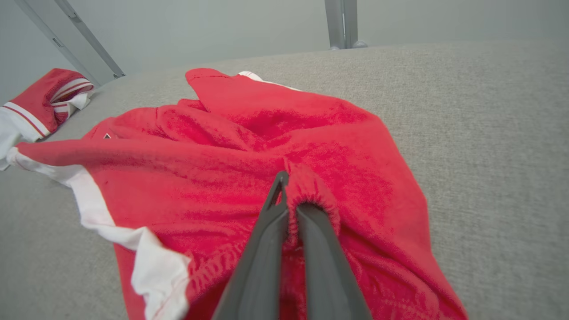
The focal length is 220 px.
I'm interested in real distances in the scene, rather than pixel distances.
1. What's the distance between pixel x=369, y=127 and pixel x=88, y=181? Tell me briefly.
I'd say 9 inches.
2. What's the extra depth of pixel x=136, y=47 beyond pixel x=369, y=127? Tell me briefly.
28 inches.
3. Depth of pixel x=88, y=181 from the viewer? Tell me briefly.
Depth: 7 inches.
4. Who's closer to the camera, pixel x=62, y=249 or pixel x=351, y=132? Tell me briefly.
Pixel x=351, y=132 is in front.
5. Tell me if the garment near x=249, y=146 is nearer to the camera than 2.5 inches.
no
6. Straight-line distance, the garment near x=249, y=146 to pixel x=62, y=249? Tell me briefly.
Approximately 7 inches.
